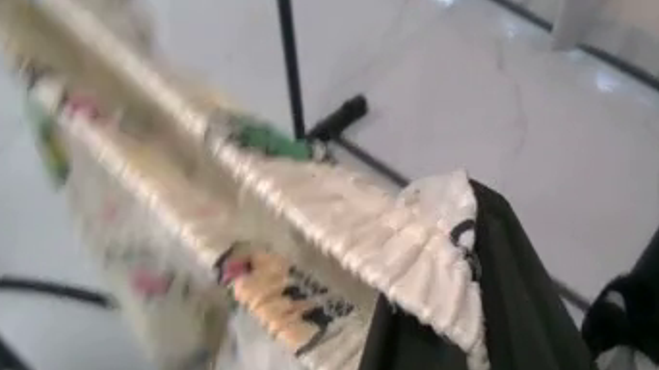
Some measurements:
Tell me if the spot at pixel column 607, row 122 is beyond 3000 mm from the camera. No
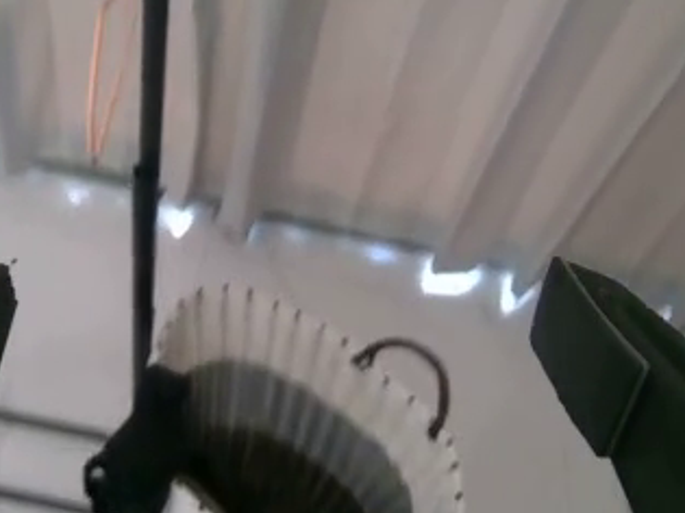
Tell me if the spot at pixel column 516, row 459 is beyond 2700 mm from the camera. No
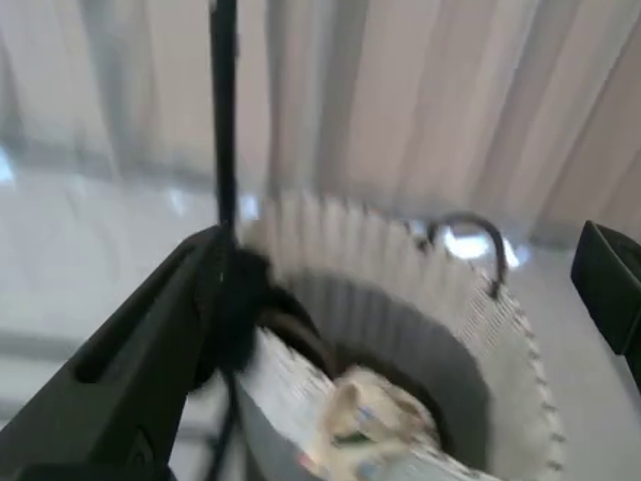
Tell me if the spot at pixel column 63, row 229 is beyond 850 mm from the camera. Yes
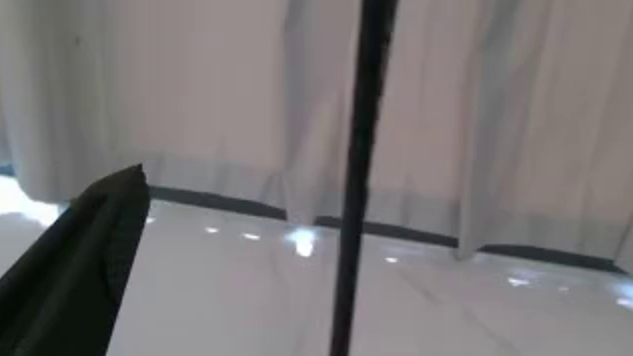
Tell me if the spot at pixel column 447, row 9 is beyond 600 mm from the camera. Yes
